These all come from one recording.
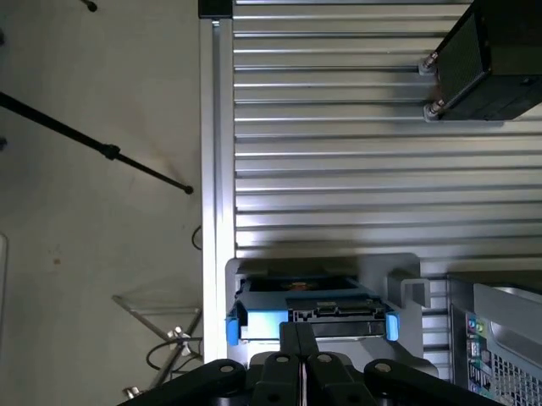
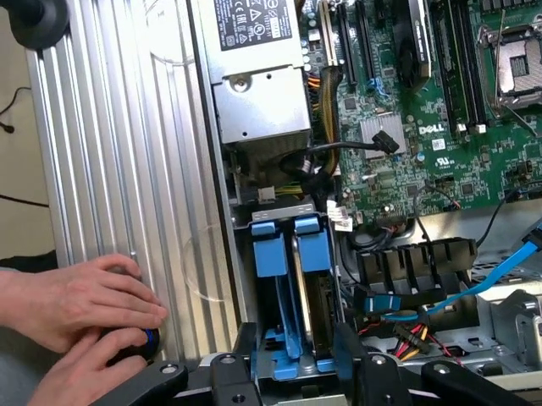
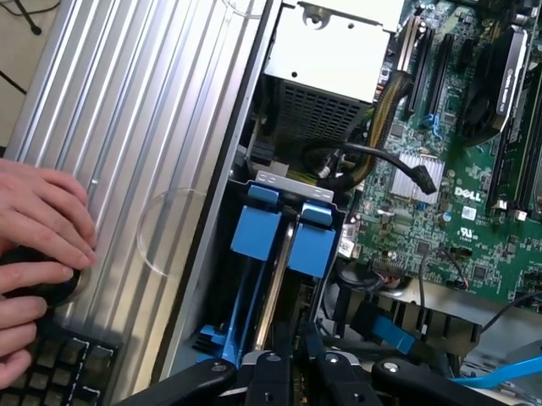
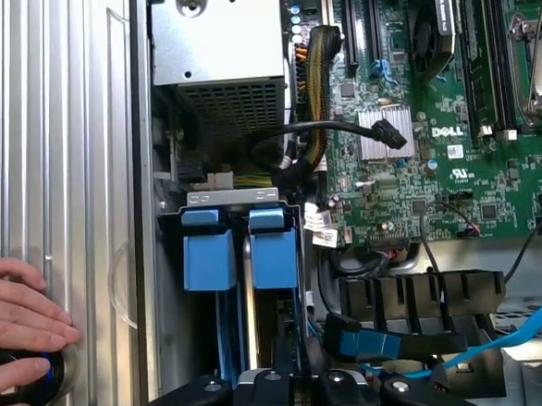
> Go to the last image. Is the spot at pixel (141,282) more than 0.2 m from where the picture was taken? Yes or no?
No.
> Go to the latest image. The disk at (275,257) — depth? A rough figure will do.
0.17 m.
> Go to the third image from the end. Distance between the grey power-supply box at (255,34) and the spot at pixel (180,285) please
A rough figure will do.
0.30 m.
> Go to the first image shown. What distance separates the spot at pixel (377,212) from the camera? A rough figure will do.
0.38 m.
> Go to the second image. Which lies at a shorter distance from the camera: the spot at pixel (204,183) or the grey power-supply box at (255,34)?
The grey power-supply box at (255,34).
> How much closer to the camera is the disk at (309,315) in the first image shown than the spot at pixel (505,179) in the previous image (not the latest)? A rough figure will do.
0.09 m.
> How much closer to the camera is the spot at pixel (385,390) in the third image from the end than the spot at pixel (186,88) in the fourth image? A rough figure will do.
0.09 m.
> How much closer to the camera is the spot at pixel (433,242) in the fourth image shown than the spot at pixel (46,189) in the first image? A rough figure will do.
0.89 m.
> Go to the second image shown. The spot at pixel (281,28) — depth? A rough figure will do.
0.23 m.
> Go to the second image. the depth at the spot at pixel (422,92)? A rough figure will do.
0.36 m.
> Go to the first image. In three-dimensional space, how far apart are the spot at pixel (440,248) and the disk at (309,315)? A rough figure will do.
0.23 m.
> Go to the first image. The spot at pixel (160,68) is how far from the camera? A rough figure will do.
1.23 m.
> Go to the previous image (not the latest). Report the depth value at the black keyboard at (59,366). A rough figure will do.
0.30 m.
